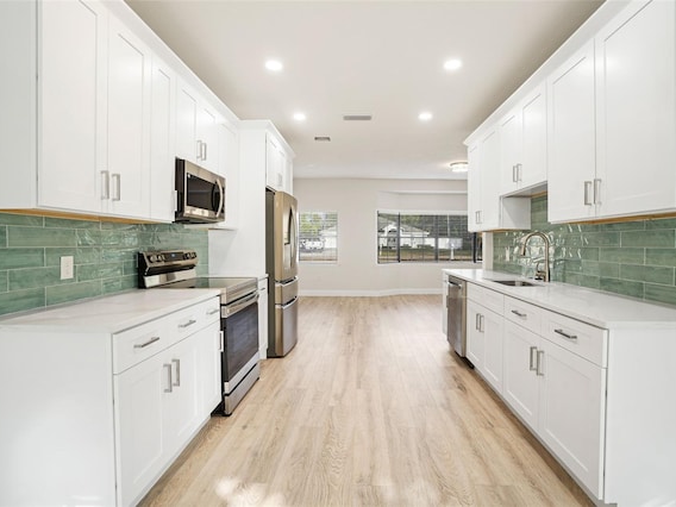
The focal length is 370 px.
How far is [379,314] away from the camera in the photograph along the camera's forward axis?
6294 millimetres

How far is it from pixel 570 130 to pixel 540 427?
5.89 ft

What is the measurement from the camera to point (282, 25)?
96.7 inches

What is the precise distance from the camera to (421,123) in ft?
14.3

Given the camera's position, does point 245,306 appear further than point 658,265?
Yes

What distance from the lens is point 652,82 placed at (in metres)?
1.60

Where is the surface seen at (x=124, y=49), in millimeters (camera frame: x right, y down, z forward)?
(-1121, -1074, 1979)

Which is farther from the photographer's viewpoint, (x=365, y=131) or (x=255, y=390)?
(x=365, y=131)

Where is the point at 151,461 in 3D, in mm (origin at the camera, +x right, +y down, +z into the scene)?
(-865, 968, 1748)

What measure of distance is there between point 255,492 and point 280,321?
7.09ft

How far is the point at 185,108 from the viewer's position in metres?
2.66

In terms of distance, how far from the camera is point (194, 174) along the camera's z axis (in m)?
2.67

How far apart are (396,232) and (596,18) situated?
6.80 meters

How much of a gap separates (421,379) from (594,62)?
2.63 meters

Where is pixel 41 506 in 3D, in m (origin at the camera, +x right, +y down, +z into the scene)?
(-1.21, 1.03, 1.54)

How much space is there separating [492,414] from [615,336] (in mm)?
1359

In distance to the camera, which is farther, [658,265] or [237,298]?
[237,298]

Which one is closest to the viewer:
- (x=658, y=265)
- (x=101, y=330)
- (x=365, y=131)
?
(x=101, y=330)

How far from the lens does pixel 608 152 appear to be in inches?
74.9

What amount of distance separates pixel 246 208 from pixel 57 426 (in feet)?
8.47

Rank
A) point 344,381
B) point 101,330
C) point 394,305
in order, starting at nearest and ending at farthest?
point 101,330 < point 344,381 < point 394,305

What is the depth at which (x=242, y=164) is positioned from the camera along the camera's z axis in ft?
12.6

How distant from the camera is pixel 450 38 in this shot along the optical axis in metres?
2.55
